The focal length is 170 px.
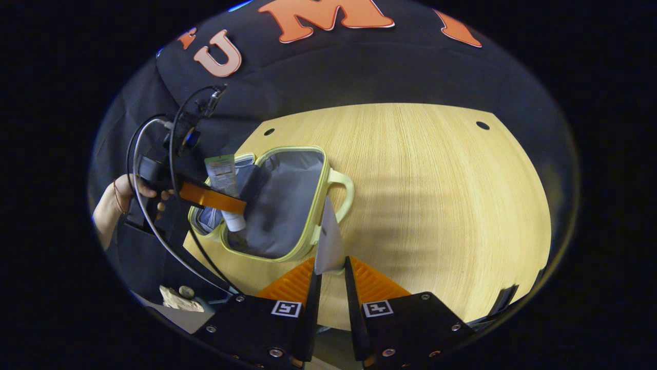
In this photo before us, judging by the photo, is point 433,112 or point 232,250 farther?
point 433,112

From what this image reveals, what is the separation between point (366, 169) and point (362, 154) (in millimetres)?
60

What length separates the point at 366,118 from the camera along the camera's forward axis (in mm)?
516

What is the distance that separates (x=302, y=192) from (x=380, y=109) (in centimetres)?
45.4

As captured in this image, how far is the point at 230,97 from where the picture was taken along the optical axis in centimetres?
55.1

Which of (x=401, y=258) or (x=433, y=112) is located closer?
(x=401, y=258)

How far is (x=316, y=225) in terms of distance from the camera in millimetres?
292

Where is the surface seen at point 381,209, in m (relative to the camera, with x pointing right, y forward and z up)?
(0.103, 0.316, -0.043)

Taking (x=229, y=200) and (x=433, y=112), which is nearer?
(x=229, y=200)

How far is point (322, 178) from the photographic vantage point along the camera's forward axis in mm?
316

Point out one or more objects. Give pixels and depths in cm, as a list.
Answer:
- pale wood-grain table [442,195]: 28.7 cm

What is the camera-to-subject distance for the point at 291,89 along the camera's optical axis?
538mm

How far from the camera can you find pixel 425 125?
1.392 ft

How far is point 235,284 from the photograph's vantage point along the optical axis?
29.3 cm

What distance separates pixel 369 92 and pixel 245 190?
22.30 inches

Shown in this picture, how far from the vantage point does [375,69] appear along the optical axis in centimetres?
39.7

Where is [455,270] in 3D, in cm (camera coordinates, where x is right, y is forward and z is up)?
(22.2, 19.5, -16.1)

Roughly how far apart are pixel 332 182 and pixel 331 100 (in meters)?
0.438
